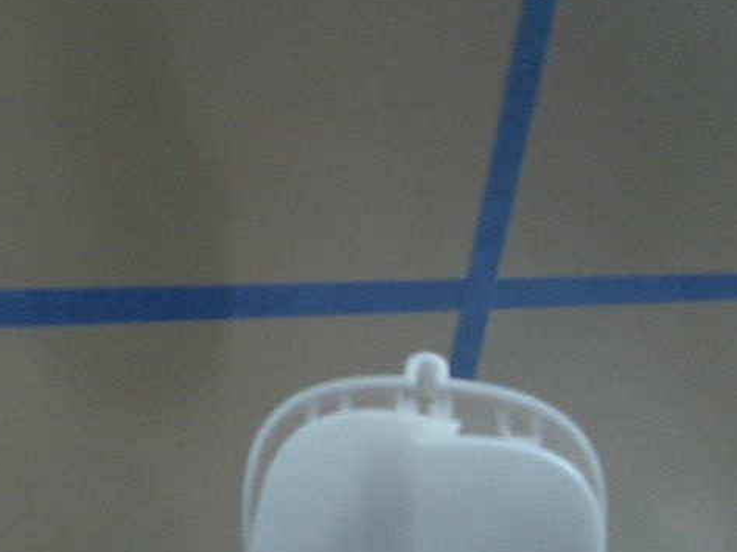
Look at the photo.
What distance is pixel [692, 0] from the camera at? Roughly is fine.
21 centimetres.
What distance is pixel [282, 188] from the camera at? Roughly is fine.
19 centimetres.
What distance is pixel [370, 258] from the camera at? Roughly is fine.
21 centimetres.
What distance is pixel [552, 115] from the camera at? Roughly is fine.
21 centimetres.
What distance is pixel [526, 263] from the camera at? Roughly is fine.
23 centimetres.
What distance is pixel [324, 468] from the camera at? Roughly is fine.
15 centimetres.
